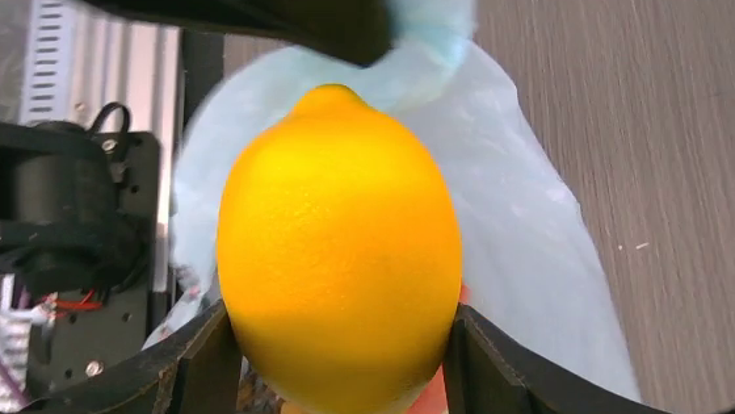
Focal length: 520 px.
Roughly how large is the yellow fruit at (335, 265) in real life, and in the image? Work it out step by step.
Actual size ≈ 6.9 cm
Edge pixels: (263, 378), (417, 139)
Size in pixels = √((417 − 263)² + (378 − 139)²) = 284 px
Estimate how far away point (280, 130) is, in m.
0.12
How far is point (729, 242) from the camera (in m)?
0.40
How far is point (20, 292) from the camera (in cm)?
39.1
